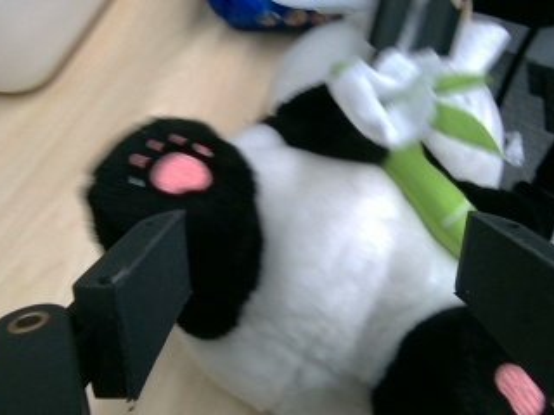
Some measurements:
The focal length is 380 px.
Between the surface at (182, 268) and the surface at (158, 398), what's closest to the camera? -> the surface at (182, 268)
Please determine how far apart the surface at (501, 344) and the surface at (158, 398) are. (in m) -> 0.168 m
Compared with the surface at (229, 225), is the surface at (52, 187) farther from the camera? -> yes
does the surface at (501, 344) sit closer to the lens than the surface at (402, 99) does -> yes
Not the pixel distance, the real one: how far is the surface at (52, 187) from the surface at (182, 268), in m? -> 0.203 m
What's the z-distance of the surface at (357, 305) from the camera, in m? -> 0.126 m
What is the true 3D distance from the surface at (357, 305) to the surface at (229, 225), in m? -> 0.051 m
